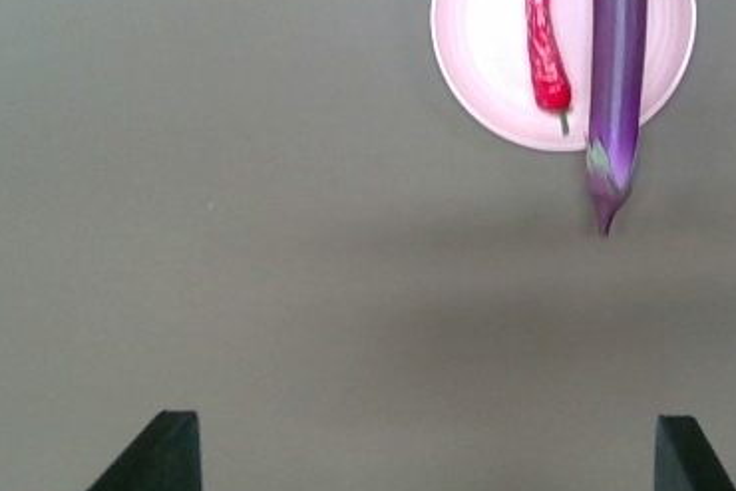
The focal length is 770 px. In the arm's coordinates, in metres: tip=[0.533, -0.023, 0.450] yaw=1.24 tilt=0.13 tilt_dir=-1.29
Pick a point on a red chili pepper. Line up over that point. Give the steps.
Red chili pepper: pixel (550, 82)
Where the gripper would land: (526, 128)
Offset right in the image ~ 0.019 m
Offset up in the image ~ 0.037 m
Image right, in the arm's axes = (cos(yaw), sin(yaw)) = (cos(1.24), sin(1.24)) = (0.325, 0.946)
Image up, in the arm's axes = (-sin(yaw), cos(yaw)) = (-0.946, 0.325)
Move = offset right * image right + offset up * image up = 0.019 * (0.325, 0.946) + 0.037 * (-0.946, 0.325) = (-0.029, 0.030) m
New position = tip + move = (0.533, -0.023) + (-0.029, 0.030) = (0.504, 0.007) m
Length of the move = sqrt((-0.029)**2 + 0.030**2) = 0.042 m
Lined up already (within 0.02 m)? 0.042 >= 0.02, so no
